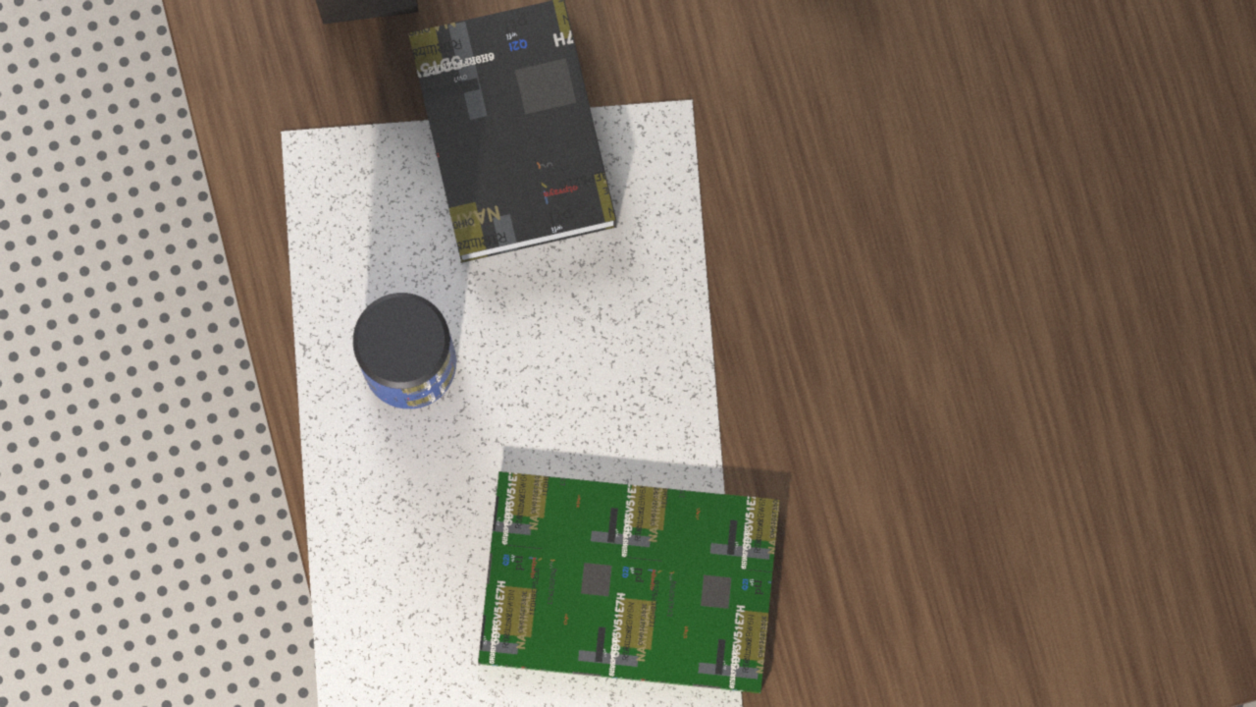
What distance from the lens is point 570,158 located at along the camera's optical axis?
3.053 m

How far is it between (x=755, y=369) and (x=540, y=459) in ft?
0.599

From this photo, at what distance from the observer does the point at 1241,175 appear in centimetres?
308.0

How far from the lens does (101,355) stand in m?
3.710

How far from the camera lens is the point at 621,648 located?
300.7 centimetres

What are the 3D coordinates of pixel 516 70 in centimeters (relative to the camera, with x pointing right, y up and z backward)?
(-8.8, 22.3, -306.5)

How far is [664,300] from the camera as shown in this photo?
10.053 ft

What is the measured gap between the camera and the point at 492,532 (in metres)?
3.022

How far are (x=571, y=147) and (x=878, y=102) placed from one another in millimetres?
249

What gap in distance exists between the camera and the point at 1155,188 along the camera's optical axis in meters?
3.078

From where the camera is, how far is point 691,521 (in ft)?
9.918

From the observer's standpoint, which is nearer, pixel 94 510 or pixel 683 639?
pixel 683 639

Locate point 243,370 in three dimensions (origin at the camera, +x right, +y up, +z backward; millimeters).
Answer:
(-365, -16, -3707)

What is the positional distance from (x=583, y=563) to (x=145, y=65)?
962mm

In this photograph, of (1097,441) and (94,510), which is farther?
(94,510)

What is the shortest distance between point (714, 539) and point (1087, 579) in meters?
0.292
